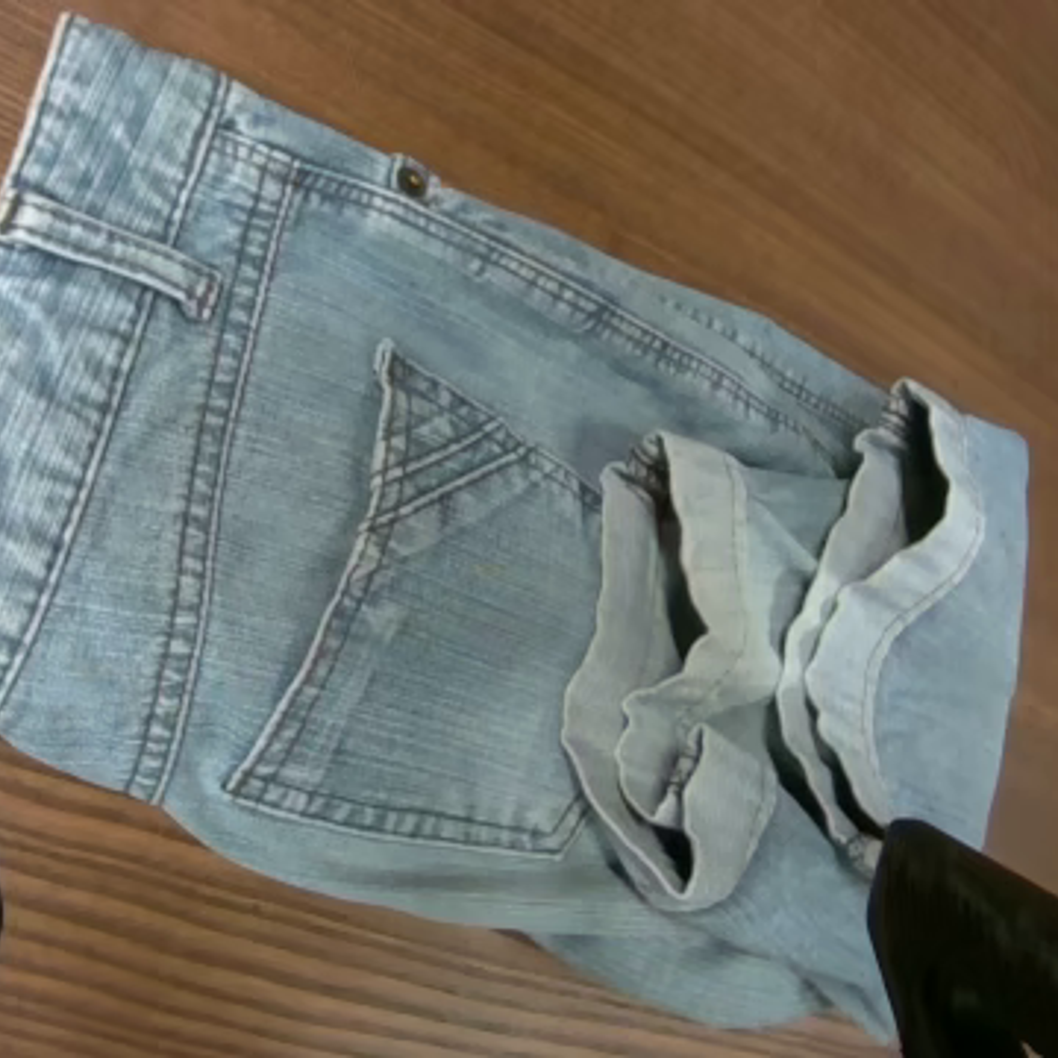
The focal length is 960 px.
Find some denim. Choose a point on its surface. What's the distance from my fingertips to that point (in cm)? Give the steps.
Where the fingertips would meet: at (434, 869), depth ≈ 9.5 cm
Denim: at (404, 542), depth ≈ 27.2 cm
Forward = object depth − fingertip depth = 27.2 − 9.5 = 17.7 cm
Right of the fingertips ≈ -1.0 cm
Down from the fingertips ≈ -3.1 cm
Straight-line distance = √(forward² + right² + down²) = √(17.7² + (-1.0)² + (-3.1)²) = 18.0 cm
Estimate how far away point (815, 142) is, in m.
0.397
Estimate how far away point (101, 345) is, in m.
0.237
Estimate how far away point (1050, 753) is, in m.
0.444
